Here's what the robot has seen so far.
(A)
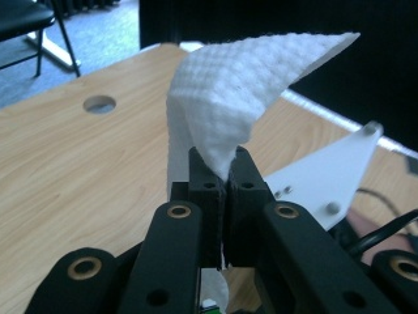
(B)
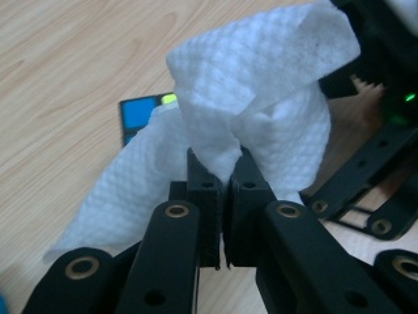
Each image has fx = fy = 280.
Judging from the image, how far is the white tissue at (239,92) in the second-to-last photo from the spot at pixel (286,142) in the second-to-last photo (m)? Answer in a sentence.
The distance from the white tissue at (239,92) in the second-to-last photo to the spot at pixel (286,142) in the second-to-last photo is 0.360 m.
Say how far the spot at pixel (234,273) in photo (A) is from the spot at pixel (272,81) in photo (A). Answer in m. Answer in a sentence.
Measured point to point, the spot at pixel (234,273) in photo (A) and the spot at pixel (272,81) in photo (A) are 0.235 m apart.
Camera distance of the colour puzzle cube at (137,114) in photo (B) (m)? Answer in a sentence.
The distance from the camera to the colour puzzle cube at (137,114) in photo (B) is 0.171 m.
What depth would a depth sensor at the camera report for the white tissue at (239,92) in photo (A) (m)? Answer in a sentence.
Relative to the camera, the white tissue at (239,92) in photo (A) sits at a depth of 0.084 m.
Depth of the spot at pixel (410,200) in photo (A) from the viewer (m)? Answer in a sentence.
Judging by eye, the spot at pixel (410,200) in photo (A) is 0.383 m from the camera.
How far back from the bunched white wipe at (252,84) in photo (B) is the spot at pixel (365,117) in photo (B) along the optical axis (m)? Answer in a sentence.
Along the optical axis, the spot at pixel (365,117) in photo (B) is offset behind the bunched white wipe at (252,84) in photo (B) by 0.112 m.
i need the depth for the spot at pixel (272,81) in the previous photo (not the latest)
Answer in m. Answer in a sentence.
The depth of the spot at pixel (272,81) in the previous photo (not the latest) is 0.087 m.
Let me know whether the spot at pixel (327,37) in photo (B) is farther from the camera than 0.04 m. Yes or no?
Yes
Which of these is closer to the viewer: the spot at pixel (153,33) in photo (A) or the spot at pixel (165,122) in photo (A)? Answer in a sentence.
Looking at the spot at pixel (153,33) in photo (A) and the spot at pixel (165,122) in photo (A), the camera sits closer to the spot at pixel (165,122) in photo (A).
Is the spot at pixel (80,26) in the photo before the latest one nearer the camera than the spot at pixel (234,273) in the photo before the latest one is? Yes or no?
No
